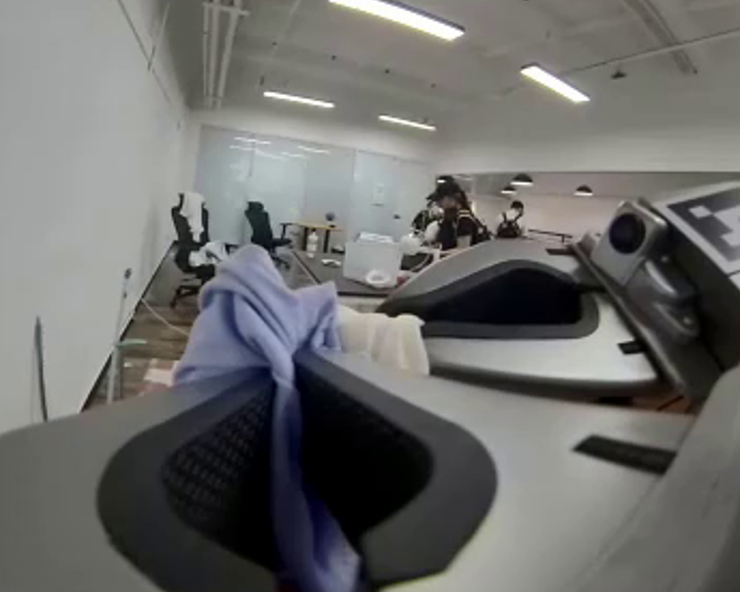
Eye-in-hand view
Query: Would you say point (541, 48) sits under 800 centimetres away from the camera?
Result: yes
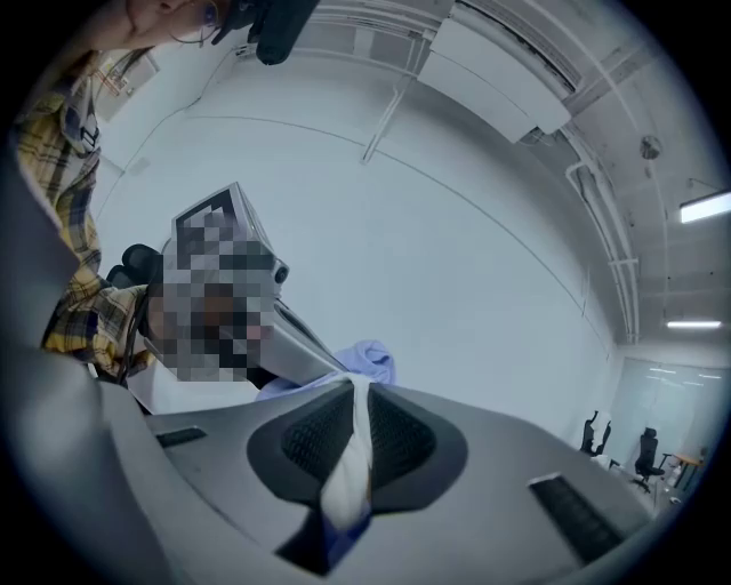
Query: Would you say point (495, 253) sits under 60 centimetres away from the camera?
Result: no
